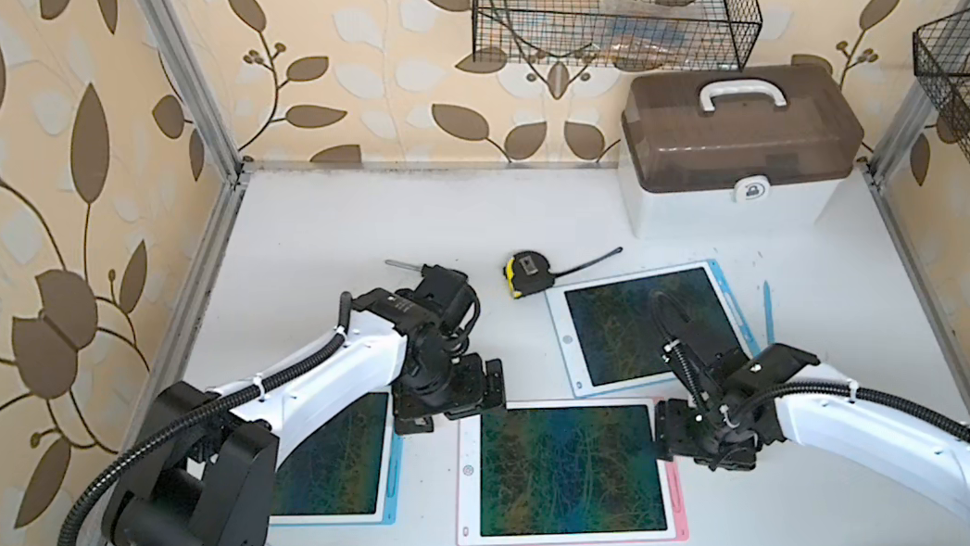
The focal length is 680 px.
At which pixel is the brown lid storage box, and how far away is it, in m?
(706, 161), 1.088 m
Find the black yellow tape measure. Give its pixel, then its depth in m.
(525, 273), 1.047 m
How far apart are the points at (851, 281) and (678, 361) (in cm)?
52.4
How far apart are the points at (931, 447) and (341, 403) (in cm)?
45.2
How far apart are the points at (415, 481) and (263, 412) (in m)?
0.44
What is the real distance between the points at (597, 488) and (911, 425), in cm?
44.0
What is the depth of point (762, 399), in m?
0.60
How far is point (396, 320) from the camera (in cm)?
63.3
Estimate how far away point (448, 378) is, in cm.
75.7
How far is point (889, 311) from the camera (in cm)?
104.4
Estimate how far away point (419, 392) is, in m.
0.75
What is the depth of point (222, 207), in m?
1.24
